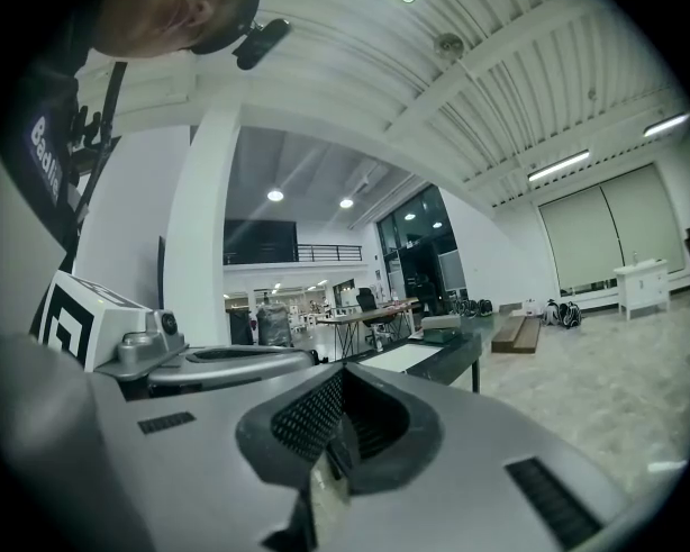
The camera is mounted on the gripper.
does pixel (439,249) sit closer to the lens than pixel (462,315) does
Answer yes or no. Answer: No
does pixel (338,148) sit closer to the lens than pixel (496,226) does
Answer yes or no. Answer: No
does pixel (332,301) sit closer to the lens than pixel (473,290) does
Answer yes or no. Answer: No
